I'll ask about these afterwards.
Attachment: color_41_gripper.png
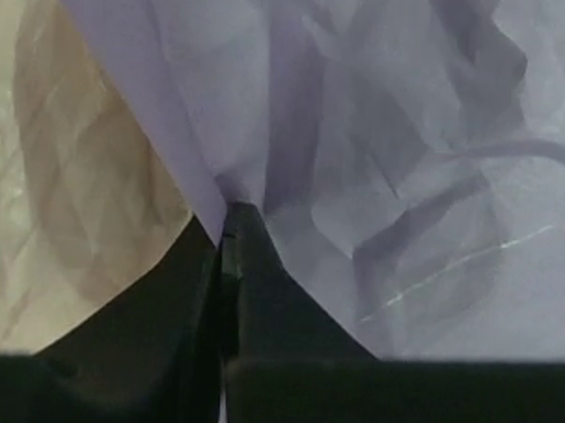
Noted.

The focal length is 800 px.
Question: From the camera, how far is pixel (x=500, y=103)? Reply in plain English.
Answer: The camera is 0.154 m from pixel (x=500, y=103).

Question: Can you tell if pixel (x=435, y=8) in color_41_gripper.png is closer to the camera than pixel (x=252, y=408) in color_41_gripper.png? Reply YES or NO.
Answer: NO

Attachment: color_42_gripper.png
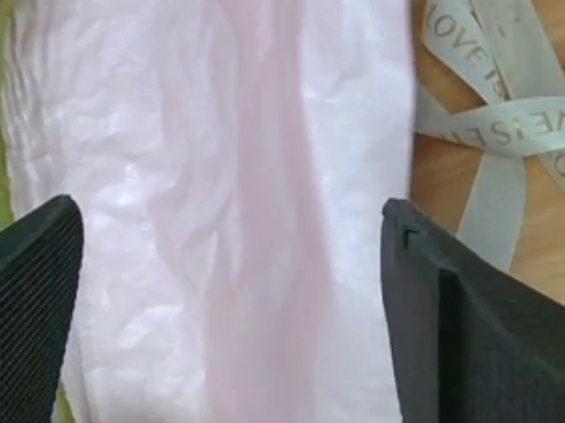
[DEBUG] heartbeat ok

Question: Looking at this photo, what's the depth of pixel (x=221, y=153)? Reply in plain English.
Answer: Roughly 0.372 m from the viewpoint.

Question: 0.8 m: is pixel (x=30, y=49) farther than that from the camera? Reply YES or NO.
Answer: NO

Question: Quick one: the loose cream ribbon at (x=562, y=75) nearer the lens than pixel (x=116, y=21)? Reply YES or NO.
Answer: YES

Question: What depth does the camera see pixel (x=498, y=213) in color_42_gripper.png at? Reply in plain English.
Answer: Its depth is about 0.320 m.

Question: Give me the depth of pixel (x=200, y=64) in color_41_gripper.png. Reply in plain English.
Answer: 0.132 m, roughly.

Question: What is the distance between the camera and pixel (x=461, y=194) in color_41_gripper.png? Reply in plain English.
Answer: It's about 0.161 m away.

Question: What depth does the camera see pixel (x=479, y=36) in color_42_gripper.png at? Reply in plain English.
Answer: That's 0.336 m.

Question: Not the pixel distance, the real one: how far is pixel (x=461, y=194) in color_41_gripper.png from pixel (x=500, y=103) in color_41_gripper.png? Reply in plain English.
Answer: About 0.020 m, straight-line.

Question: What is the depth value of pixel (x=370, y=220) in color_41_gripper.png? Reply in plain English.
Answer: 0.157 m from the camera.

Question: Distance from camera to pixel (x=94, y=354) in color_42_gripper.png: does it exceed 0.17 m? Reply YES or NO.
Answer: YES

